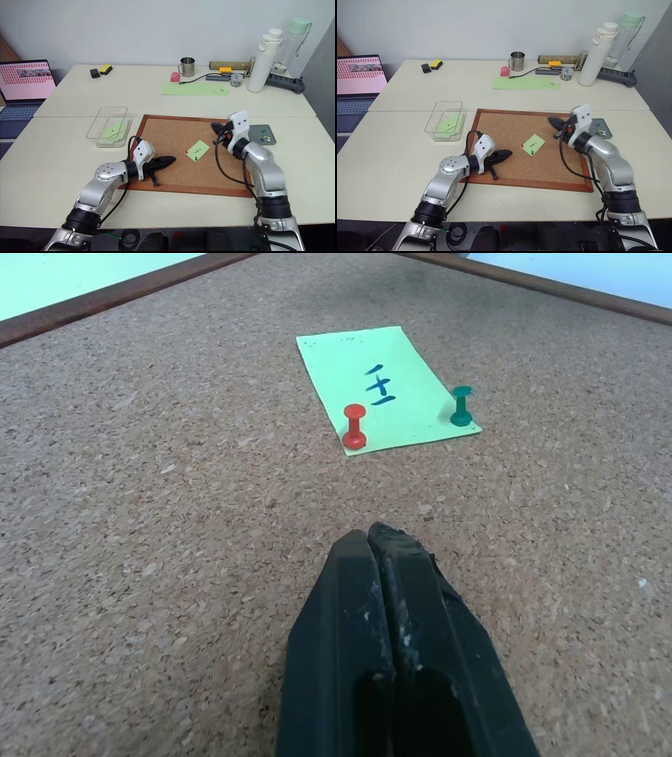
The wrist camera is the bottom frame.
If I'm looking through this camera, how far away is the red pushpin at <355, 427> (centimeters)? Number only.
13.3
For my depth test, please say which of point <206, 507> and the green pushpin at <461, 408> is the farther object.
green pushpin at <461, 408>
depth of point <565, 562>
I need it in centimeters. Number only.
11.2
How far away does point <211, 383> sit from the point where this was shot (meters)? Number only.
0.161
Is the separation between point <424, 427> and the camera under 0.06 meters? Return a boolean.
False
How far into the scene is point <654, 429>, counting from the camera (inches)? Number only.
6.1
